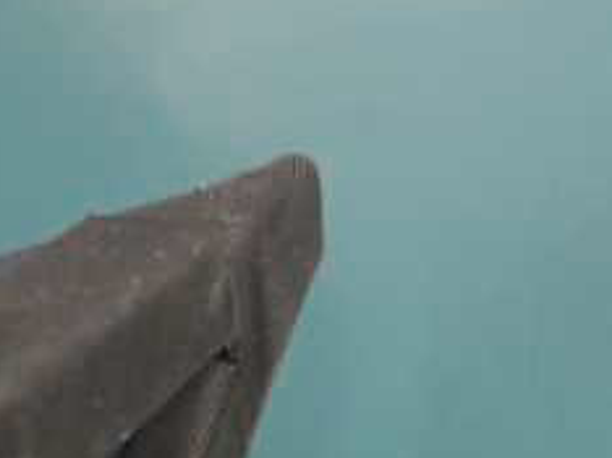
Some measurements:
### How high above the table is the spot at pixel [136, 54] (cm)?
0.0

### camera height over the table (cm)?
24.2

